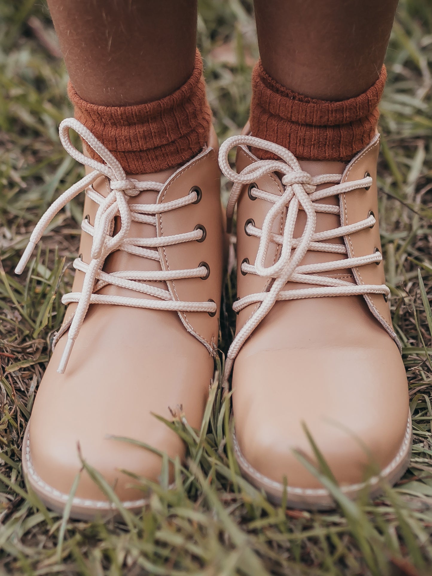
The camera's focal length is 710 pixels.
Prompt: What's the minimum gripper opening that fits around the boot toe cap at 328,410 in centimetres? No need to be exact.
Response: 7 centimetres

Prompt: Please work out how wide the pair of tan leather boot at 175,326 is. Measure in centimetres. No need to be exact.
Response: 17 centimetres

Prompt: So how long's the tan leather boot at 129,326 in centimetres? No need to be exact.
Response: 19 centimetres

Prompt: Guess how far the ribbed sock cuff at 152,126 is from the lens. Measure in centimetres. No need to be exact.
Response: 32 centimetres

